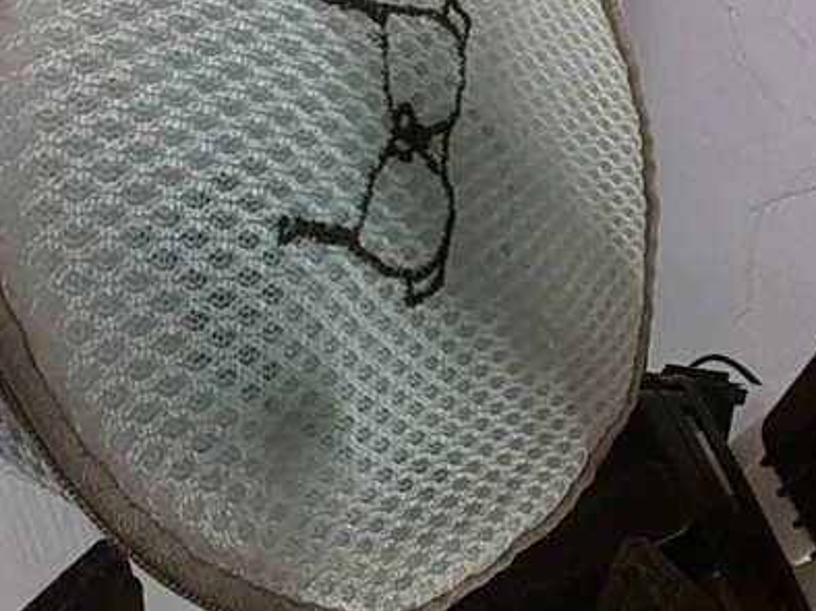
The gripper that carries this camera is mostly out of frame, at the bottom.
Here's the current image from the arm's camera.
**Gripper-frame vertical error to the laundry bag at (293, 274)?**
Approximately 4.0 cm up.

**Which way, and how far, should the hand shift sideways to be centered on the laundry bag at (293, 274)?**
1.1 cm left, roughly.

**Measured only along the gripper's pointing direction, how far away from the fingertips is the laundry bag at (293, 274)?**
Estimated 2.1 cm.

